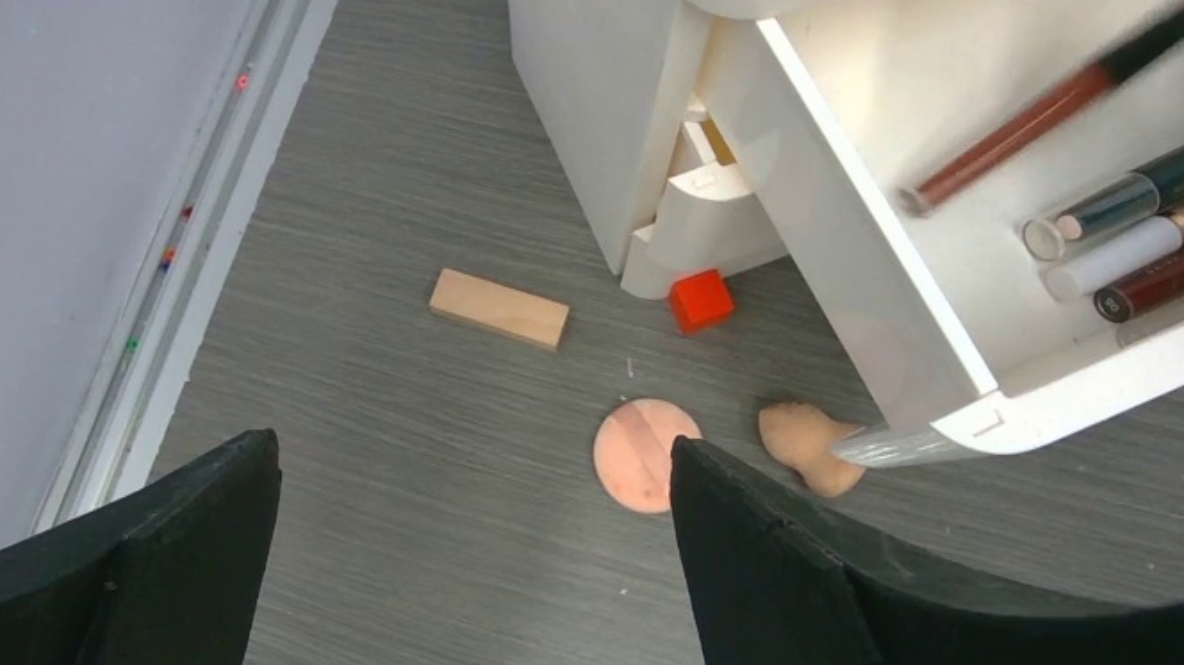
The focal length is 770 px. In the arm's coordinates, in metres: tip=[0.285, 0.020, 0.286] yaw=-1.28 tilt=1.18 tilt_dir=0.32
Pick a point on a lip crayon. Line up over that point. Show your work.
Lip crayon: at (1138, 50)
Going straight down, the gripper lands at: (509, 547)
Offset right in the image ≈ 0.228 m
Offset up in the image ≈ 0.156 m
Image right, in the arm's axes = (cos(yaw), sin(yaw)) = (cos(-1.28), sin(-1.28)) = (0.287, -0.958)
Image up, in the arm's axes = (-sin(yaw), cos(yaw)) = (0.958, 0.287)
Move = offset right × image right + offset up × image up = 0.228 × (0.287, -0.958) + 0.156 × (0.958, 0.287) = (0.215, -0.174) m
New position = tip + move = (0.285, 0.020) + (0.215, -0.174) = (0.500, -0.154) m
Distance to move = √(0.215² + (-0.174)²) = 0.277 m
Lined up before the move (within 0.02 m)? 0.277 ≥ 0.02, so no
